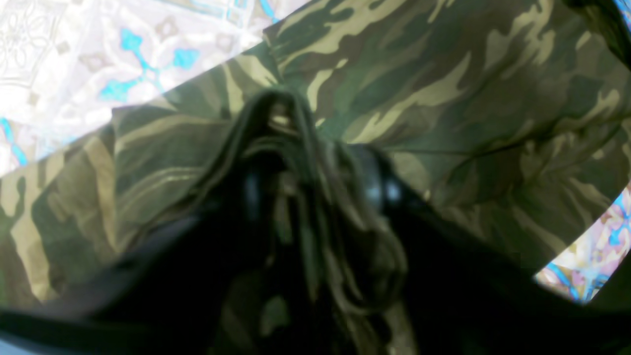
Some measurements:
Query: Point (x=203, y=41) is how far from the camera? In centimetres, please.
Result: Roughly 16.8 cm.
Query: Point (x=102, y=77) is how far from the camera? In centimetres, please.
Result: Roughly 15.5 cm.
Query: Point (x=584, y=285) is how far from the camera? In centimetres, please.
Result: Roughly 19.4 cm.
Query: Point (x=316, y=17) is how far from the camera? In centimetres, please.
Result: Roughly 18.1 cm.
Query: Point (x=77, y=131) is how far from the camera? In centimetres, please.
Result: Roughly 14.8 cm.
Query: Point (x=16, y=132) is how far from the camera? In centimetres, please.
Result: Roughly 14.4 cm.
